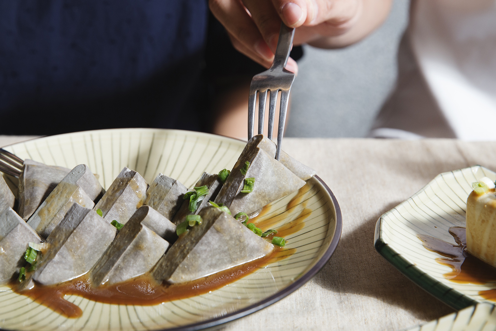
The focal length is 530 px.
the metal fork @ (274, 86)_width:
22 mm
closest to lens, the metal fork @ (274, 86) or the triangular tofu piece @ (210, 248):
the triangular tofu piece
